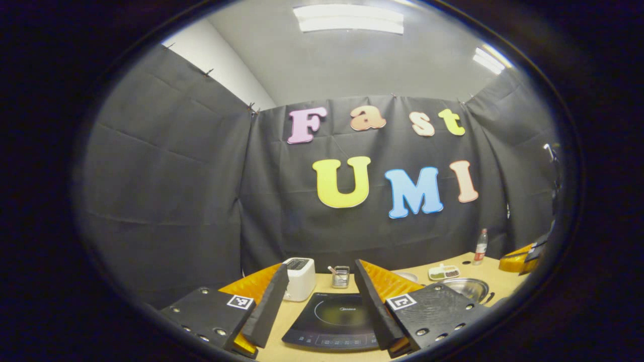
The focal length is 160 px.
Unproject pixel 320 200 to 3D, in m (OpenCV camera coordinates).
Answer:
(-0.012, 0.110, 0.952)

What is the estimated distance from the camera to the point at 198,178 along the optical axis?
2.291ft

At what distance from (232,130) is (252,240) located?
888mm

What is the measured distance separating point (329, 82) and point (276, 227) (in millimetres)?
2437

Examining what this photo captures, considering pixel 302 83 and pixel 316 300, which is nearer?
pixel 316 300

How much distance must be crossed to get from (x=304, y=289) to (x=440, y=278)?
62.3cm

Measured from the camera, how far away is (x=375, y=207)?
0.903 meters

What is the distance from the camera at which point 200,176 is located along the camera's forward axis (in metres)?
0.709

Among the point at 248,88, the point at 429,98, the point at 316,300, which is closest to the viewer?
the point at 316,300

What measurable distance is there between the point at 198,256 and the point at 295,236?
0.601 meters

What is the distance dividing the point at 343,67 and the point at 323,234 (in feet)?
8.074

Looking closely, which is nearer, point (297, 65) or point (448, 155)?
point (448, 155)

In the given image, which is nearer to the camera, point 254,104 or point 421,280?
point 421,280

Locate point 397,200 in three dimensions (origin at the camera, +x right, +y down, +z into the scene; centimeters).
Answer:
(44.8, 10.8, 89.2)

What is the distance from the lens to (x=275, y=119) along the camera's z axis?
1184 millimetres

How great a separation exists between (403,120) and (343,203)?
0.829 m

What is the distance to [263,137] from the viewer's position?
3.750ft

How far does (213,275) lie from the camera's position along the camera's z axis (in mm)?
598

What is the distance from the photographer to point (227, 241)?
0.789m

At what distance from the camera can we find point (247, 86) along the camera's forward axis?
164.2 cm

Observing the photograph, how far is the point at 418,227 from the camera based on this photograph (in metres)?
0.824

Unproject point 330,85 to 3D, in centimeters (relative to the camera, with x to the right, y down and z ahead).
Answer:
(12.2, -180.1, 213.0)

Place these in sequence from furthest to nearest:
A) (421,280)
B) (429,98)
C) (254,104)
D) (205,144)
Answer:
(254,104) → (429,98) → (205,144) → (421,280)
